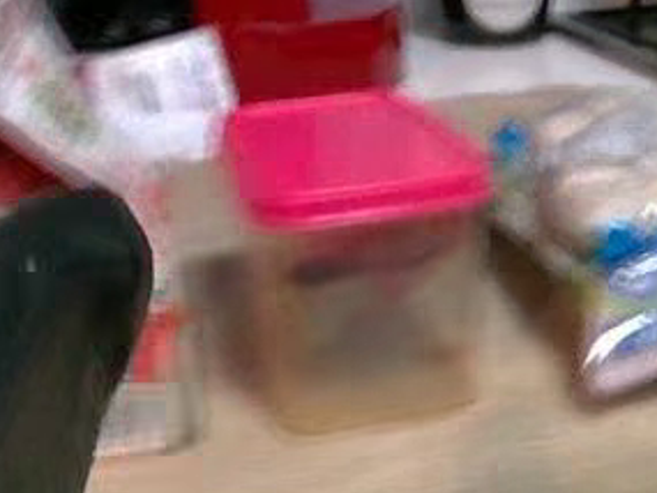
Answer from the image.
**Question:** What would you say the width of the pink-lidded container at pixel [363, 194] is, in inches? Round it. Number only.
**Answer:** 2

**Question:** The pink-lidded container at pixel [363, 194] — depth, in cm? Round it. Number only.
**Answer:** 22

